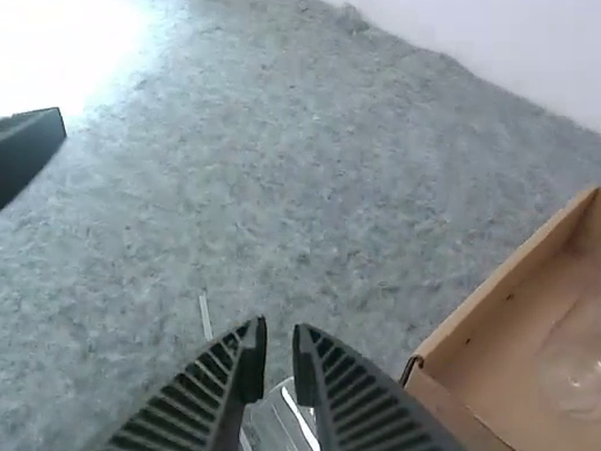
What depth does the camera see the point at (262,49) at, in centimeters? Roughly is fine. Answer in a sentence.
Along the camera's viewing axis, the point at (262,49) is 42cm out.
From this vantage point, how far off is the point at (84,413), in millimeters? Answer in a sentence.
From the viewpoint of this photo, the point at (84,413) is 245mm away.
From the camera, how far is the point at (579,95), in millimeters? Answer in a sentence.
In camera coordinates, the point at (579,95) has a depth of 452mm.
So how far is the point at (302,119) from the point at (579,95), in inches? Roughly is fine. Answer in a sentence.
Taking depth into account, the point at (302,119) and the point at (579,95) are 10in apart.
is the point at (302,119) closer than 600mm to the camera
yes
